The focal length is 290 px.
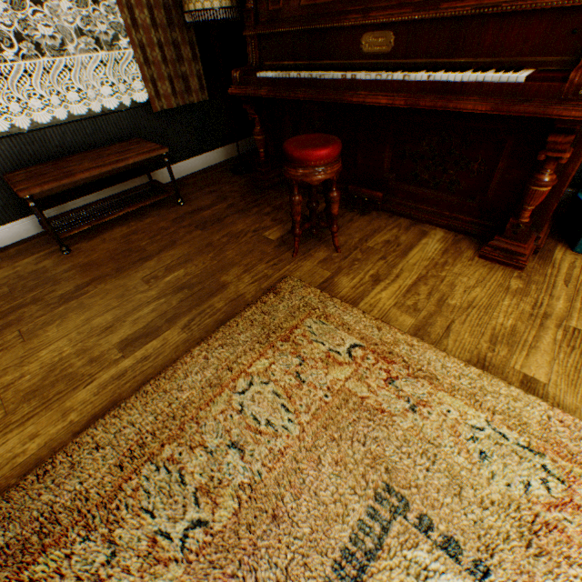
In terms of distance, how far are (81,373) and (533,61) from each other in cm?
284

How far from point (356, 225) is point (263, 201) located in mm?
1017

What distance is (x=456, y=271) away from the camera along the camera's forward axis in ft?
6.31

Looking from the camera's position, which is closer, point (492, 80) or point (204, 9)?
point (492, 80)

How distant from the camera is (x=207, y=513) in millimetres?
1016

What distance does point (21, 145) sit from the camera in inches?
97.1

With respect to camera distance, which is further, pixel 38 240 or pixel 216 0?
pixel 38 240

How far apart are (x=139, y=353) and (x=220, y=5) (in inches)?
115

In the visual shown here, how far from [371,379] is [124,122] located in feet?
11.0

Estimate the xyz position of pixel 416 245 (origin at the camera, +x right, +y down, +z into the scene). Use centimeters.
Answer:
(94, -34, 217)

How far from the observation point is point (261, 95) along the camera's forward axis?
7.75 ft

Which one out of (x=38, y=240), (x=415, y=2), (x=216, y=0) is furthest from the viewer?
(x=38, y=240)

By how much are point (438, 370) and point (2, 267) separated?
3260 millimetres

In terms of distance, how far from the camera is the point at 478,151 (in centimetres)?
194

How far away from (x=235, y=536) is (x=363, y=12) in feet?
9.23

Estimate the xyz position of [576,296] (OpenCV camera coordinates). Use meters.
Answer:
(1.65, 0.03, 1.68)

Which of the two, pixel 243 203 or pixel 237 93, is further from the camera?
pixel 243 203

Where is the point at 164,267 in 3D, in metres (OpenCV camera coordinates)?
(-0.96, -0.18, 2.20)

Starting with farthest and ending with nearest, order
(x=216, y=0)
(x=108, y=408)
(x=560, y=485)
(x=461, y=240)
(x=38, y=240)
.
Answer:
(x=38, y=240)
(x=216, y=0)
(x=461, y=240)
(x=108, y=408)
(x=560, y=485)

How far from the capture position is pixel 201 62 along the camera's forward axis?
326 centimetres

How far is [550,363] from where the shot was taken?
1384 mm

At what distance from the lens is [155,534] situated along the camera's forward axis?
0.99 meters

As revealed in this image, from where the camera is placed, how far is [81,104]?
294 centimetres
